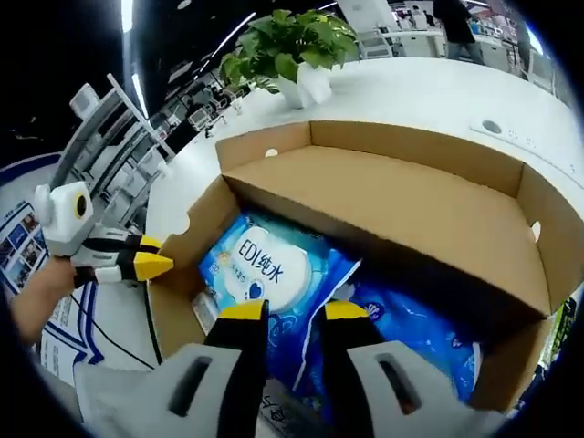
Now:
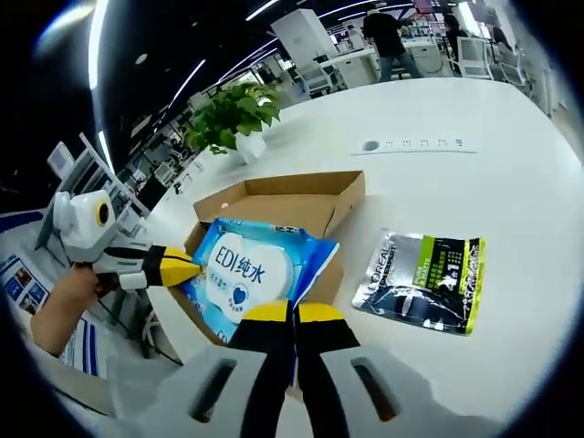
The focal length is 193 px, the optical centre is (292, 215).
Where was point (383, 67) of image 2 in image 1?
[451, 53]
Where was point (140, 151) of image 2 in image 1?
[178, 97]
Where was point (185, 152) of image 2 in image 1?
[224, 101]
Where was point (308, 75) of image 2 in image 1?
[368, 42]
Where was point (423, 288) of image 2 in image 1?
out of view
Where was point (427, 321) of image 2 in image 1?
out of view
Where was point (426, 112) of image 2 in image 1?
out of view
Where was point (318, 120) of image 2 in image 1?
[404, 77]
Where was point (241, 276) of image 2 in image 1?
moved
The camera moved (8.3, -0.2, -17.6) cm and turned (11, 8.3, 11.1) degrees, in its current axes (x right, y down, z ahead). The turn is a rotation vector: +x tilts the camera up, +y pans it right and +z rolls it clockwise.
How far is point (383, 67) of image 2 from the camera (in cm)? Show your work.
In image 1: (451, 53)
Lens distortion: too large to triangulate
Depth by eye ≈ 176.4 cm
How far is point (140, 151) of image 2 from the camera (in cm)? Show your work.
In image 1: (178, 97)
Lens distortion: too large to triangulate
Depth by eye ≈ 465.9 cm
